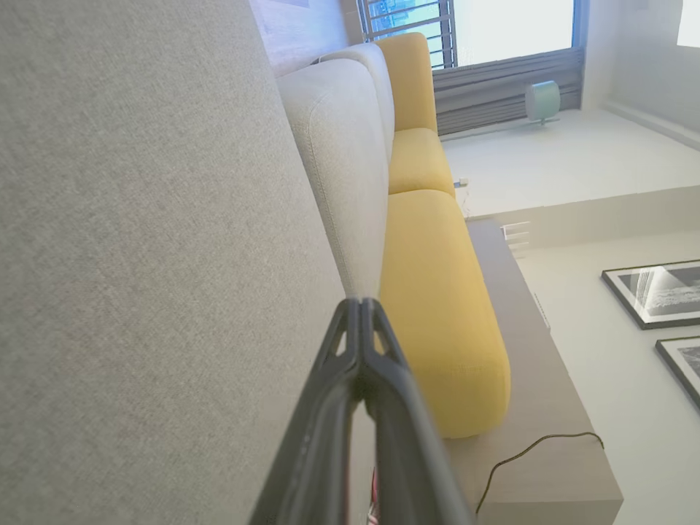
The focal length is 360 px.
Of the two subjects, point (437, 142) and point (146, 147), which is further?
point (437, 142)

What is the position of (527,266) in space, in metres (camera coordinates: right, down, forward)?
(0.993, 0.022, 1.963)

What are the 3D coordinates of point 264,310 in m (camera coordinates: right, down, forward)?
(-0.064, 0.037, 0.268)

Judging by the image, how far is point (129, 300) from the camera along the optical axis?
0.528 feet

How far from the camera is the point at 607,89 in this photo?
3.291m

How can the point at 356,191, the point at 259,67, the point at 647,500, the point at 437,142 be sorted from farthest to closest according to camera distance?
1. the point at 437,142
2. the point at 647,500
3. the point at 356,191
4. the point at 259,67

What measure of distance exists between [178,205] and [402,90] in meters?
2.809

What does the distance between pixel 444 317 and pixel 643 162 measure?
210.3 centimetres

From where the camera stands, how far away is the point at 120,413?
0.151 meters

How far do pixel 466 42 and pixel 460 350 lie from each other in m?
3.575

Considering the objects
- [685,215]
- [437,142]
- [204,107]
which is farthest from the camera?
[437,142]

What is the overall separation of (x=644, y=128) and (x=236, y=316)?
350.6cm

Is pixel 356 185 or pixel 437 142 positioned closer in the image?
pixel 356 185

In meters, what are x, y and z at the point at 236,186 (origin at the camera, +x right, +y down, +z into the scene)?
(-0.080, -0.054, 0.258)

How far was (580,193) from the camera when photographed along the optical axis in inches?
77.24

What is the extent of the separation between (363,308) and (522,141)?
3.351m

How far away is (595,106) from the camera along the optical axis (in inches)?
132.85

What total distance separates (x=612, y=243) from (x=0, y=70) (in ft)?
8.060

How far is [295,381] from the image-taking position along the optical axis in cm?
30.3

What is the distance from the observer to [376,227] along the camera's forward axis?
1045 millimetres

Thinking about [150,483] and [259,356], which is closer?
[150,483]

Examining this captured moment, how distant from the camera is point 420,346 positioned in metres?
0.884

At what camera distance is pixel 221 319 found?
8.61 inches
